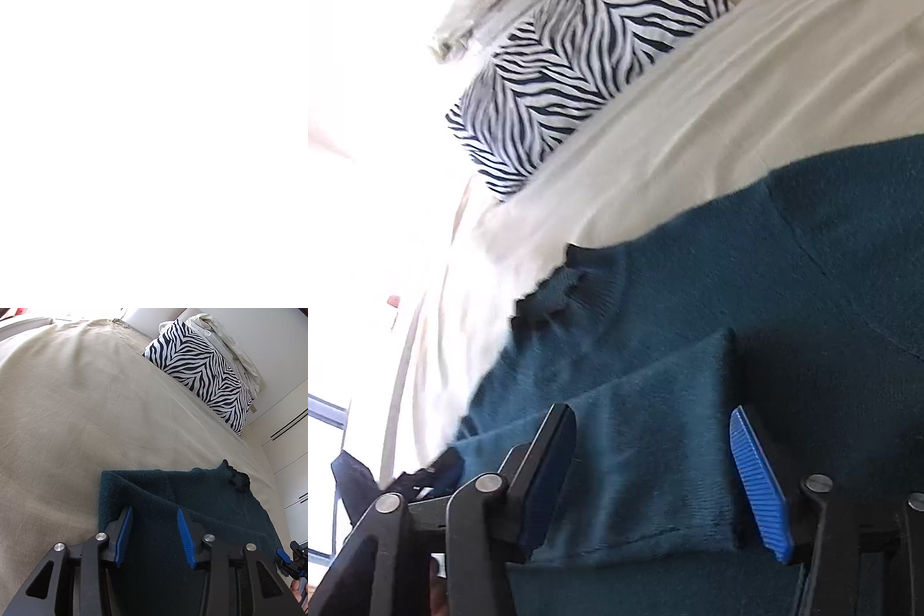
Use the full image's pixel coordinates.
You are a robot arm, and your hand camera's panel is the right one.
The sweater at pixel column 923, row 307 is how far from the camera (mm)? 105 mm
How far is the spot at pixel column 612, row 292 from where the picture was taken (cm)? 27.2 cm
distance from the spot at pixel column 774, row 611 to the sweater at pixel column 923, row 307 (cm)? 14.2 cm
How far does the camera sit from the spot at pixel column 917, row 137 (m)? 0.127 m
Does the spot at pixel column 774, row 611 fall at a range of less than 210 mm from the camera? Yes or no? yes
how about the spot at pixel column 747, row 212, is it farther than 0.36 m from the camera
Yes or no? no
